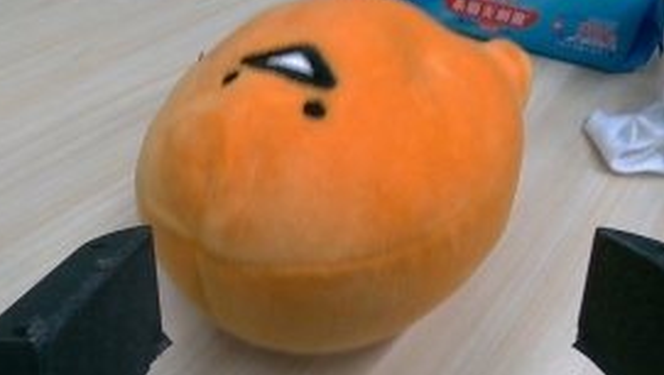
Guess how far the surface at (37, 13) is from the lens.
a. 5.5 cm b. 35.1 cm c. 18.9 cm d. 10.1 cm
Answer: b
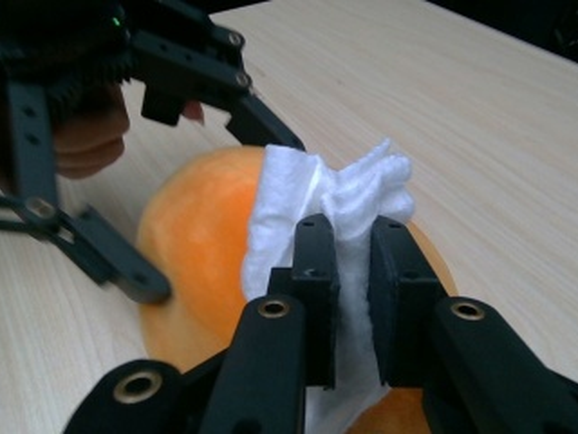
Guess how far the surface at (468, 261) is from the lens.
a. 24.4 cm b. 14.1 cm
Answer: a
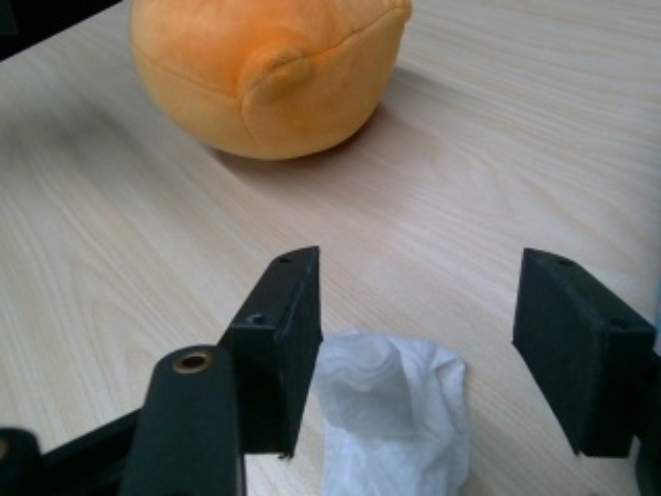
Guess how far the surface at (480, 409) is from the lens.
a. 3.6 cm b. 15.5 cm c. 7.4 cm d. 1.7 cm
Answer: b
